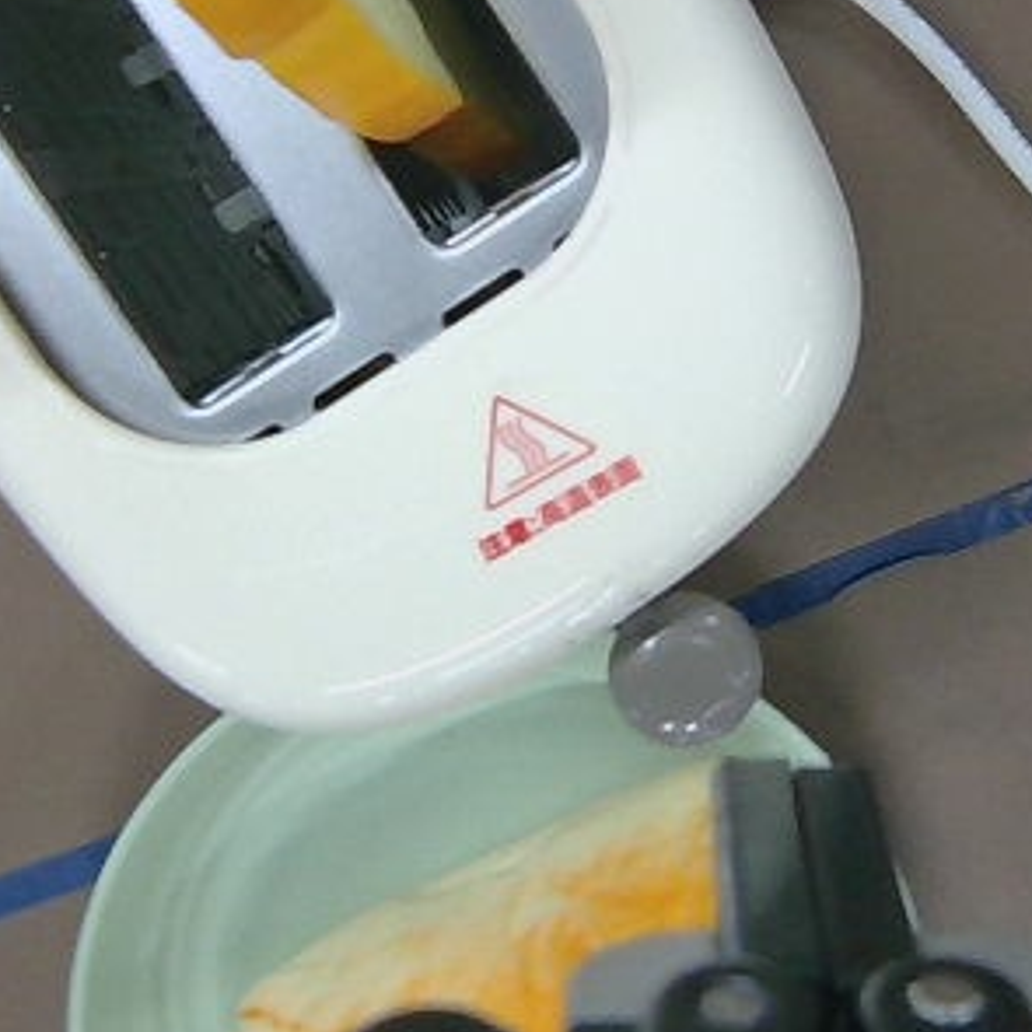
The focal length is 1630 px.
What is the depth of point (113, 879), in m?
0.369
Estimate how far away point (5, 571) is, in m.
0.388
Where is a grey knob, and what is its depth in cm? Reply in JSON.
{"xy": [683, 662], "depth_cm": 25.3}
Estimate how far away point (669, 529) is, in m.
0.228
